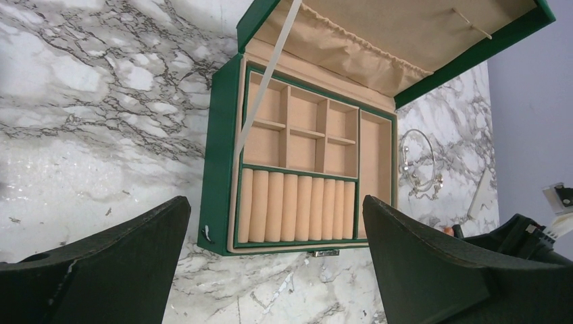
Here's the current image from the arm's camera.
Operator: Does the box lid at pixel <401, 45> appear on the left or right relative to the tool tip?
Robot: Right.
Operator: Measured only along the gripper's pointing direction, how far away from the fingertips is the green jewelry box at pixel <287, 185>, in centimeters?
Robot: Approximately 8.0 cm.
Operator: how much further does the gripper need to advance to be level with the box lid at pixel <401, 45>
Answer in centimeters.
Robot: Approximately 20.0 cm.
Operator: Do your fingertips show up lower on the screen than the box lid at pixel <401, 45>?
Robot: Yes.
